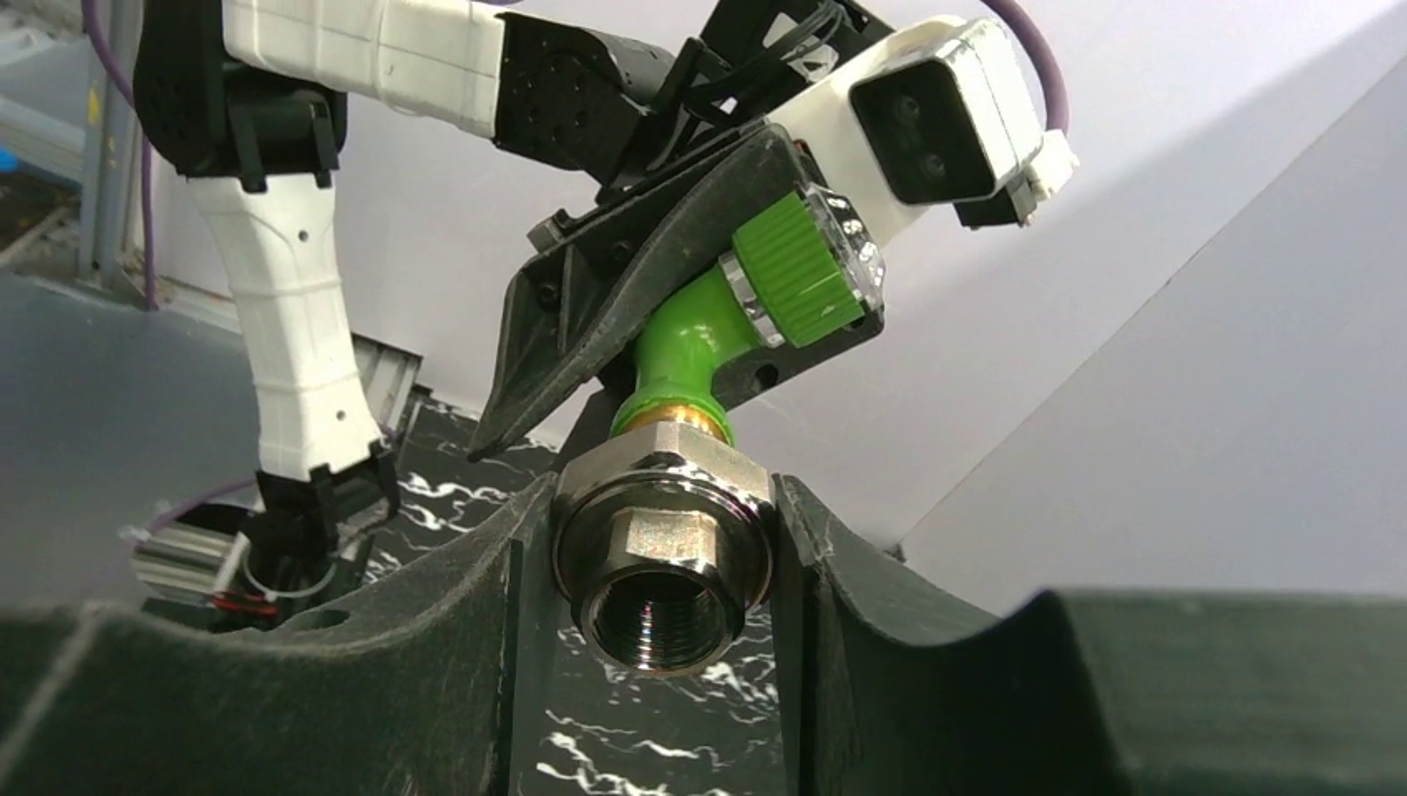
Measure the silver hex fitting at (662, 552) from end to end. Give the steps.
Actual size ≈ 4.4 cm
Edge pixels: (659, 674), (667, 422)
Apparent size = √((667 - 659)² + (674 - 422)²) = 252 px
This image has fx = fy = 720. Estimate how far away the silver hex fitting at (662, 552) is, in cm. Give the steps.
Distance from the camera = focal length × actual size / apparent size = 720 × 4.4 / 252 = 12.6 cm
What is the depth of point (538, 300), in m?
0.229
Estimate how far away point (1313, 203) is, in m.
0.734
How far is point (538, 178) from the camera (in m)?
0.703
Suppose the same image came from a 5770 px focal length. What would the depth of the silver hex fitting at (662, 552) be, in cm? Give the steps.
Distance from the camera = focal length × actual size / apparent size = 5770 × 4.4 / 252 = 100.7 cm
